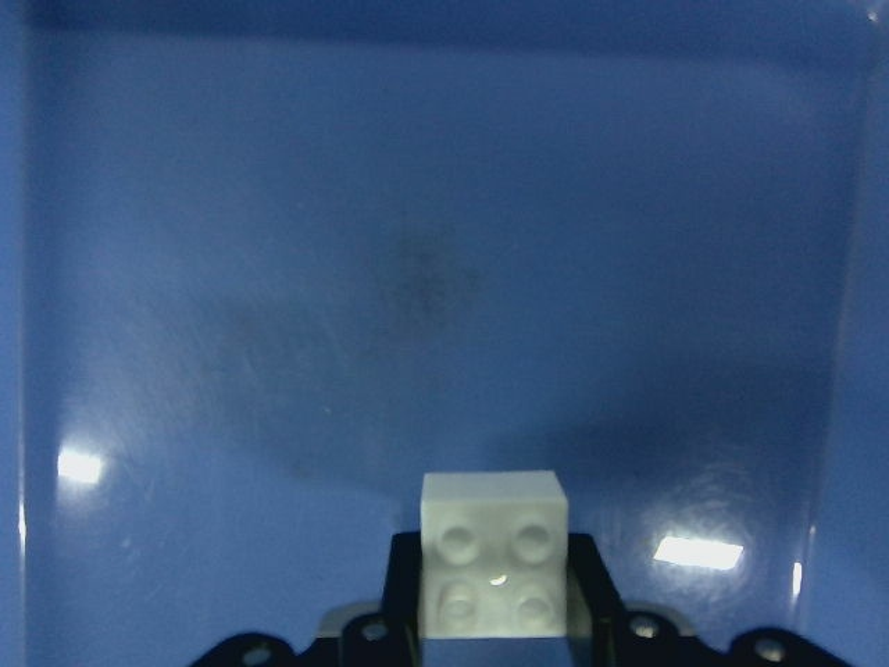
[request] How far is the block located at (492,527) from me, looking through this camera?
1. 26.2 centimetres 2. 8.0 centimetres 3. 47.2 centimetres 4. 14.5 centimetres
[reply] 4
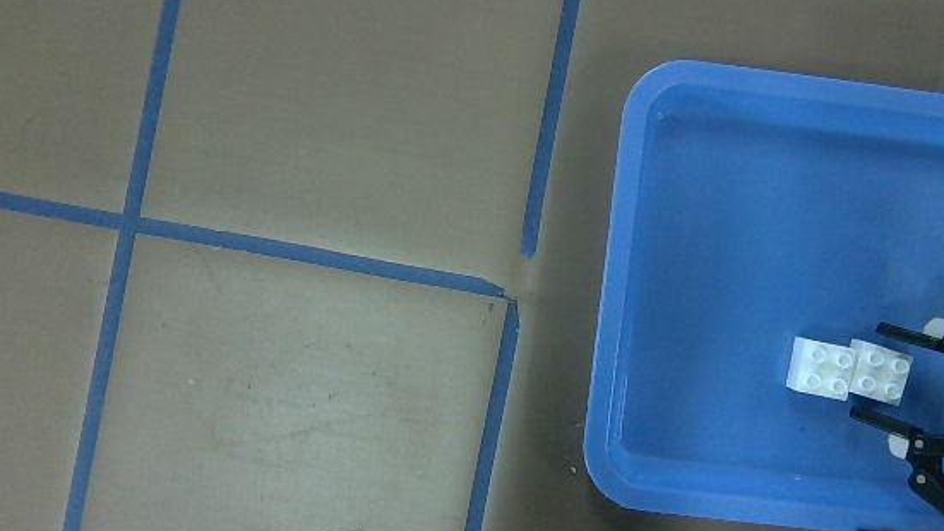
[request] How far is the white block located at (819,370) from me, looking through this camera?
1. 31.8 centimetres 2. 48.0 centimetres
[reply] 2
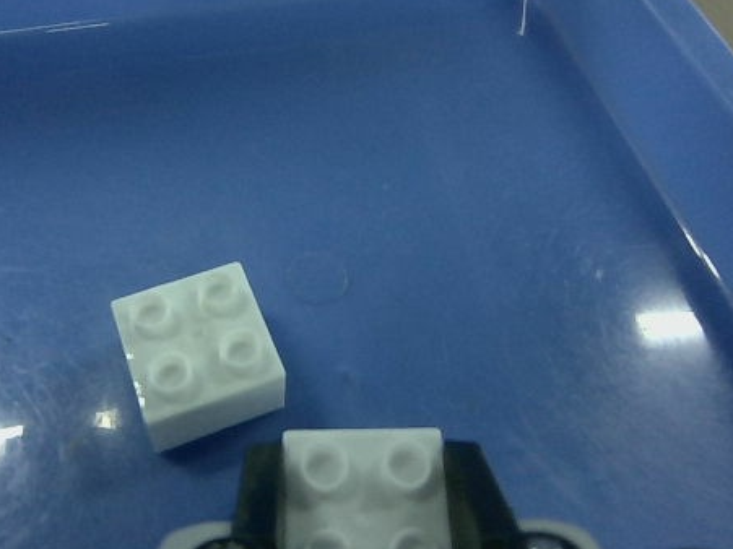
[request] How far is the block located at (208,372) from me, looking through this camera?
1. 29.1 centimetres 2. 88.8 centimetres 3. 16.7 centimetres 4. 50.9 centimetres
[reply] 3
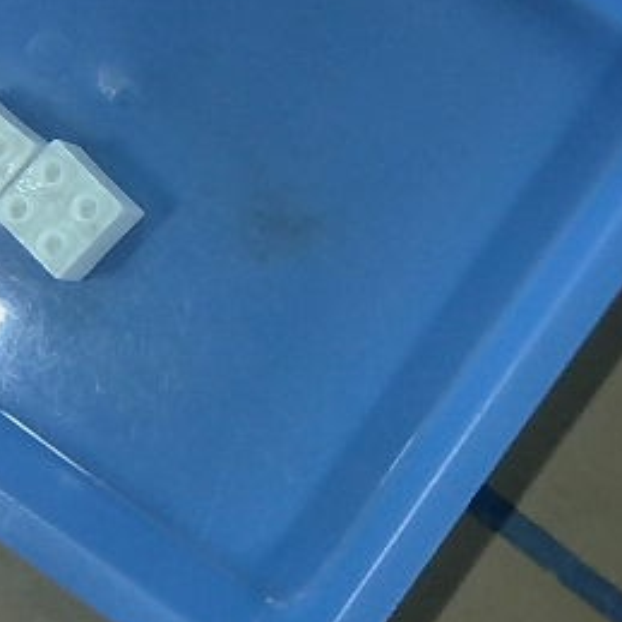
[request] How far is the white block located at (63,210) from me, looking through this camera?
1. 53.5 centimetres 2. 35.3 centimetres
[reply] 2
